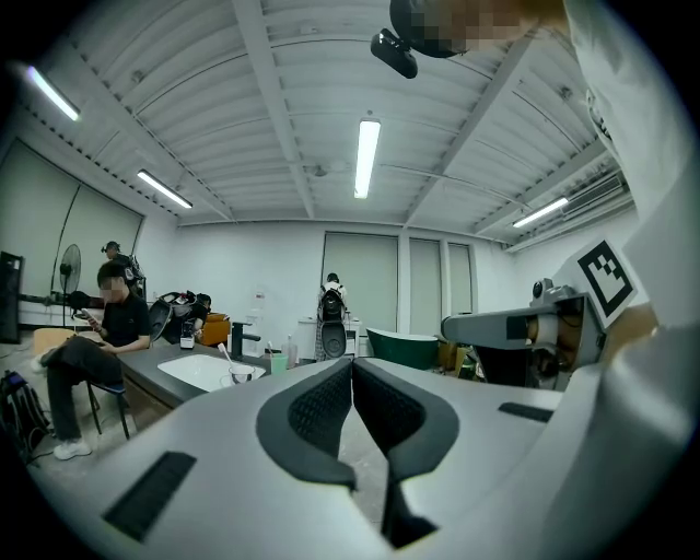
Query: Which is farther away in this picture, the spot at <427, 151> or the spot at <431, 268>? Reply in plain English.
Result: Of the spot at <427, 151> and the spot at <431, 268>, the one farther from the camera is the spot at <431, 268>.
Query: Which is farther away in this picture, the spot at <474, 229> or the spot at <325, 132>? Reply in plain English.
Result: Of the spot at <474, 229> and the spot at <325, 132>, the one farther from the camera is the spot at <474, 229>.
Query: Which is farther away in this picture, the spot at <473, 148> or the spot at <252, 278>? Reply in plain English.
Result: Of the spot at <473, 148> and the spot at <252, 278>, the one farther from the camera is the spot at <252, 278>.
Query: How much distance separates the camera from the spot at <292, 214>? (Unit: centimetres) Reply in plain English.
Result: From the viewpoint of this photo, the spot at <292, 214> is 303 cm away.
